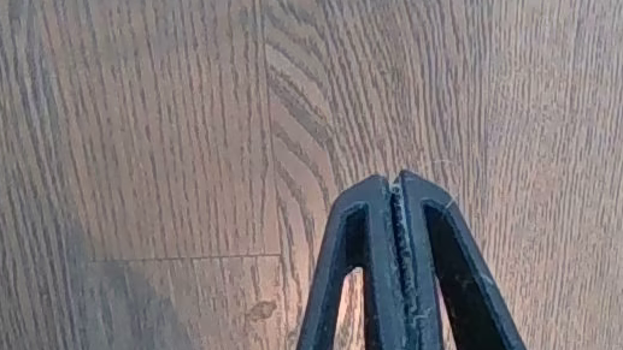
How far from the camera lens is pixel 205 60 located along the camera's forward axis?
1.452ft

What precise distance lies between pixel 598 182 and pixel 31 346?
1.239ft

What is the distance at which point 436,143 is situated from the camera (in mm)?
451

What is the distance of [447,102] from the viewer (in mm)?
442

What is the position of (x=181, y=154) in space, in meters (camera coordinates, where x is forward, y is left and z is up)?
(0.462, 0.077, 0.011)

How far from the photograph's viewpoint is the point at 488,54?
432 millimetres

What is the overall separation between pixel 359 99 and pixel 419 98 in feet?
0.112

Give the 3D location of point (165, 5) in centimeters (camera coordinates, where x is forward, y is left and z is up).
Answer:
(43.3, 8.0, 9.2)

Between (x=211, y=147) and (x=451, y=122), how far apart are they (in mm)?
140

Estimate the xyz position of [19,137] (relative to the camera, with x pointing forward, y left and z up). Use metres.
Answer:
(0.464, 0.173, 0.021)

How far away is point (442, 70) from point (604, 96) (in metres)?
0.092

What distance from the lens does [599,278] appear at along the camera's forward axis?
1.549ft

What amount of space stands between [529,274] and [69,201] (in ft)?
0.941

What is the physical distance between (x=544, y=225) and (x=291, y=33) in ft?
0.618

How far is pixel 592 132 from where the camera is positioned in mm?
443

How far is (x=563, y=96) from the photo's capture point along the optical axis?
43.7cm

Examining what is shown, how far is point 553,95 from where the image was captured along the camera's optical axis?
0.437 m

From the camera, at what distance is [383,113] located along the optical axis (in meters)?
0.446
